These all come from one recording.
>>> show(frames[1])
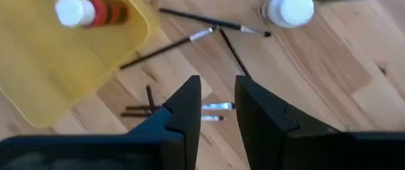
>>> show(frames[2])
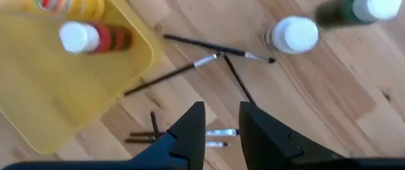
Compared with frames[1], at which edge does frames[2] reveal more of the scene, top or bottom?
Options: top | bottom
top
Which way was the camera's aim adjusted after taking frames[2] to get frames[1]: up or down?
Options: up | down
down
